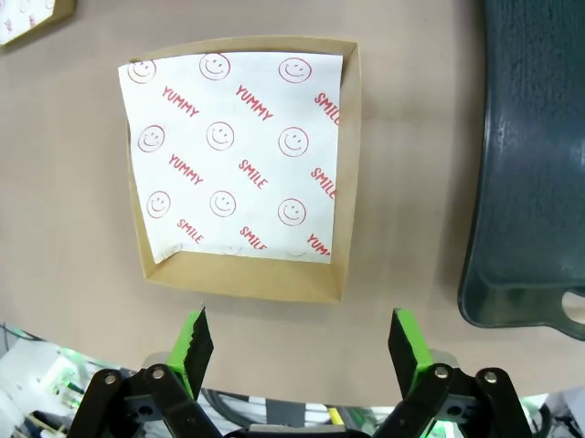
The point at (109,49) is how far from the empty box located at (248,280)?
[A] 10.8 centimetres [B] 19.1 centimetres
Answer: B
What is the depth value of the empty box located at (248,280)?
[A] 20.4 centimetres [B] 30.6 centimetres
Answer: A
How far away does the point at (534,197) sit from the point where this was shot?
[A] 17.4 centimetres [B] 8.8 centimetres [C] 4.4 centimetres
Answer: A
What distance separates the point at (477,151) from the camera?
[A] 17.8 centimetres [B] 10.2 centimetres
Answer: A
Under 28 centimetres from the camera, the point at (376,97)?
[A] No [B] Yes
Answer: B
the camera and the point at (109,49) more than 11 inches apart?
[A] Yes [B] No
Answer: B
